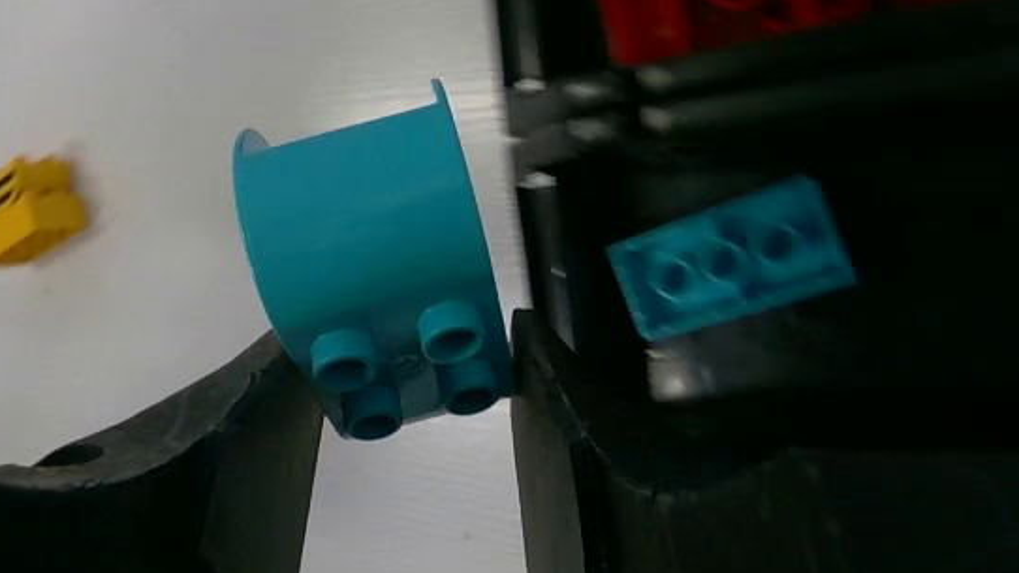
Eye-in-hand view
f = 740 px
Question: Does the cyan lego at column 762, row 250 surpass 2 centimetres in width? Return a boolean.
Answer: true

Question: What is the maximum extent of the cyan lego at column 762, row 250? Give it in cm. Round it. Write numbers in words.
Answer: six centimetres

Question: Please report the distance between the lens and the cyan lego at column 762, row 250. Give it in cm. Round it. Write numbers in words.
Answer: twenty-two centimetres

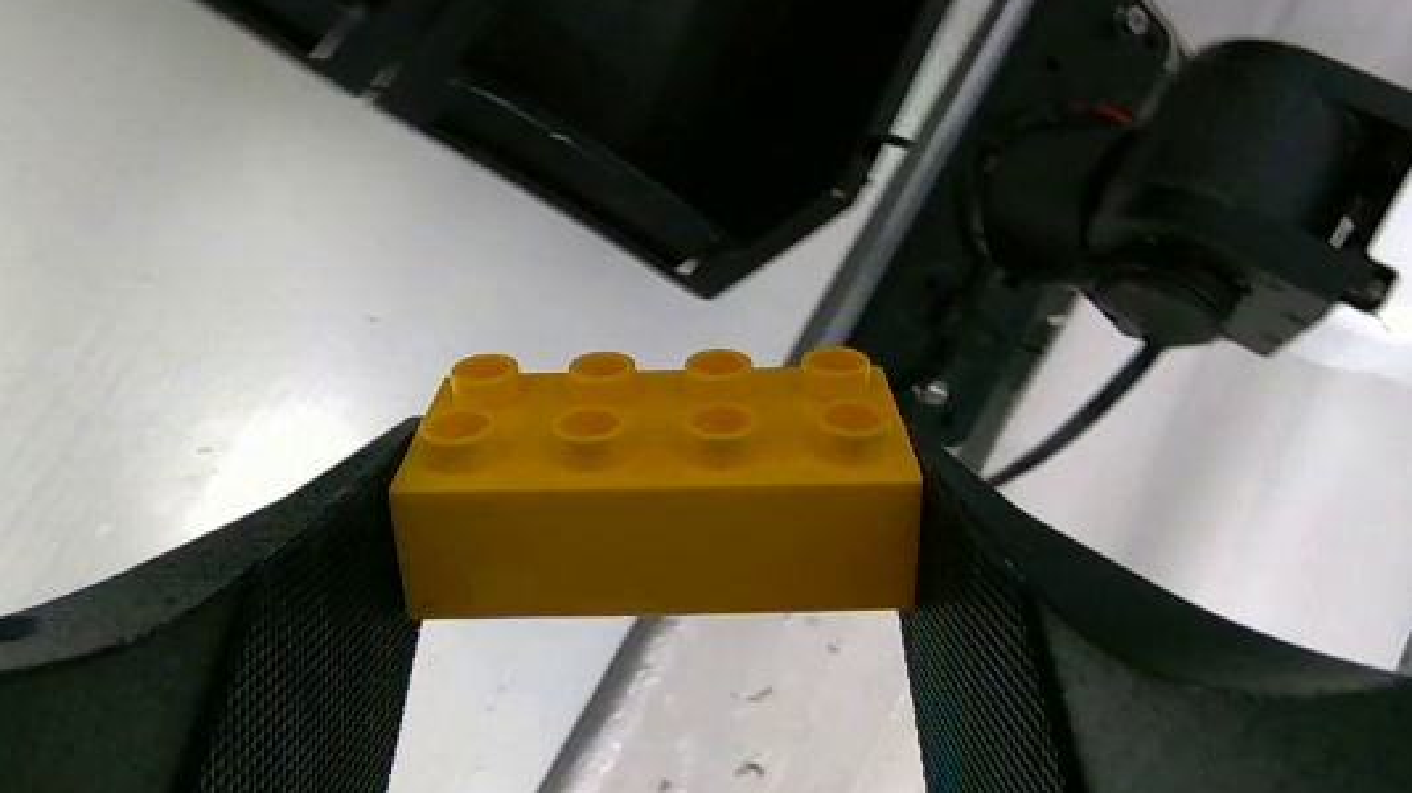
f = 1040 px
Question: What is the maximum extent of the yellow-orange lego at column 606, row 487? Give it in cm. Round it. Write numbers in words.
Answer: six centimetres

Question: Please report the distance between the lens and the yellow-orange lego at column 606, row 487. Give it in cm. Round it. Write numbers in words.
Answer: twelve centimetres

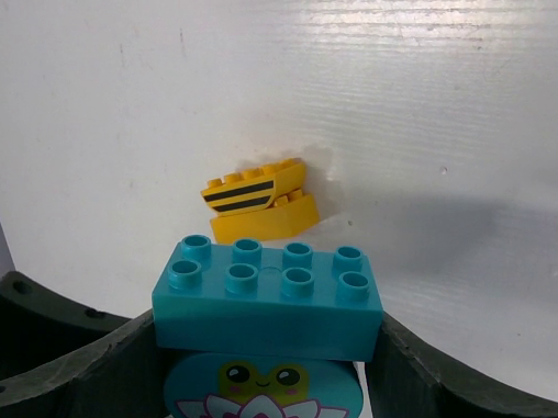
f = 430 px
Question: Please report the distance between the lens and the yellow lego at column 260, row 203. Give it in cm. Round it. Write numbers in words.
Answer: twenty-five centimetres

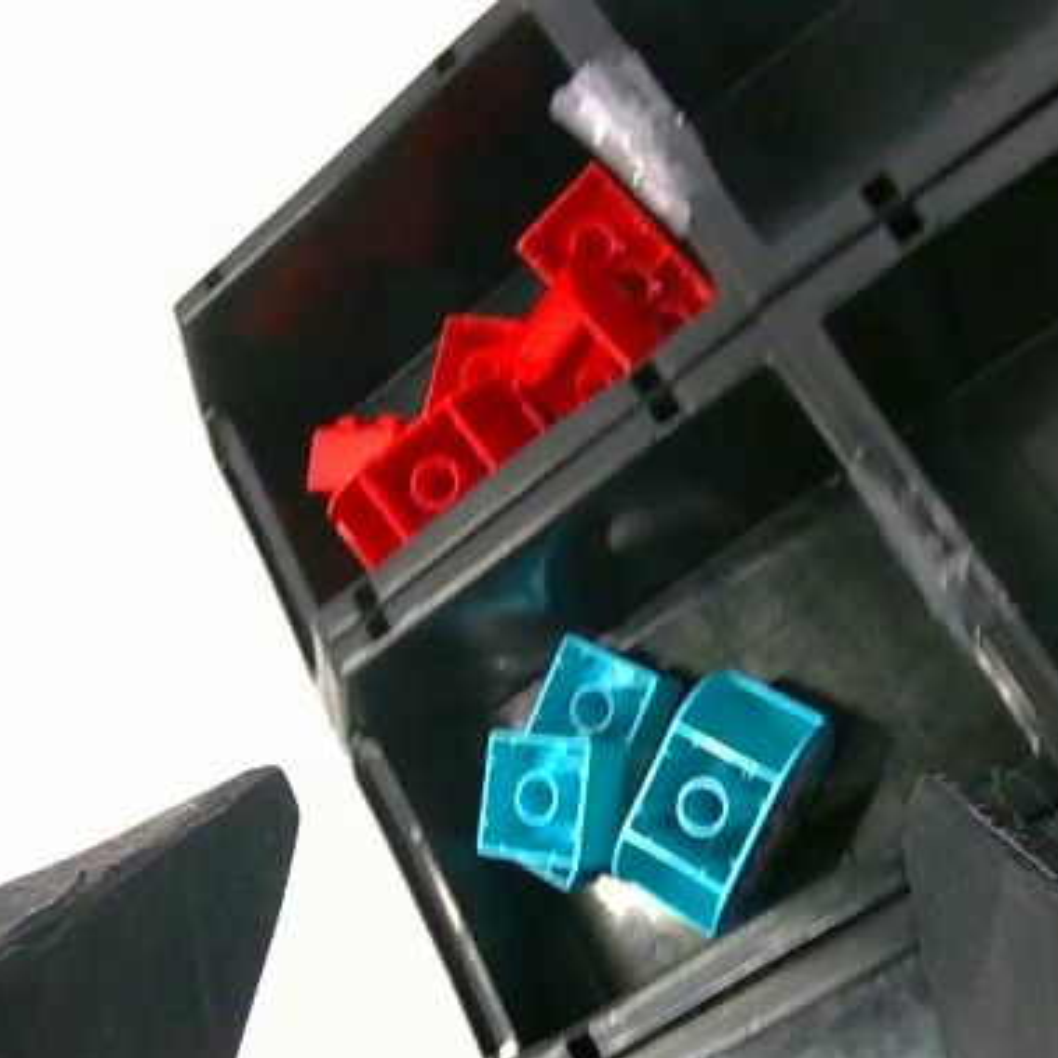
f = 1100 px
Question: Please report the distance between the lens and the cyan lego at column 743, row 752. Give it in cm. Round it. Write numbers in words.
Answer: twenty-seven centimetres

